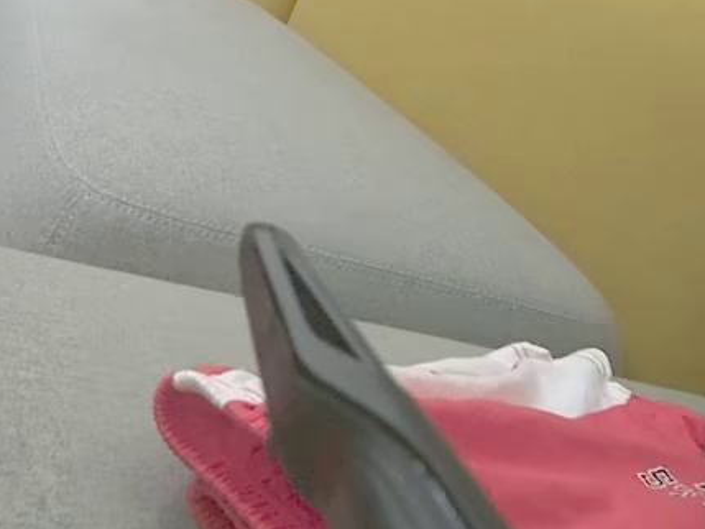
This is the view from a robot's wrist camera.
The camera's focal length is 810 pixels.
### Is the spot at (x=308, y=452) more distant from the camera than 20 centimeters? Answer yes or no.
no

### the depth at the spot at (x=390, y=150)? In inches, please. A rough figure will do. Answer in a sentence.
Seen from the camera, the spot at (x=390, y=150) lies at a depth of 35 inches.

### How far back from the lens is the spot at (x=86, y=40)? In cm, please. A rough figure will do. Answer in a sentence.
From the viewpoint of this photo, the spot at (x=86, y=40) is 80 centimeters away.

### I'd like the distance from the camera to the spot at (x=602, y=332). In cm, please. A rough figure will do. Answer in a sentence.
The range from the camera to the spot at (x=602, y=332) is 80 centimeters.

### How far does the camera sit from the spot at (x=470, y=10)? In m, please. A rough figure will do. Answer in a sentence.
From where the picture was taken, the spot at (x=470, y=10) is about 1.18 meters away.

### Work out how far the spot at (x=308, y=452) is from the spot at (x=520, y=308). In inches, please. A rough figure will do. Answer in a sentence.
The distance separating the spot at (x=308, y=452) and the spot at (x=520, y=308) is roughly 26 inches.

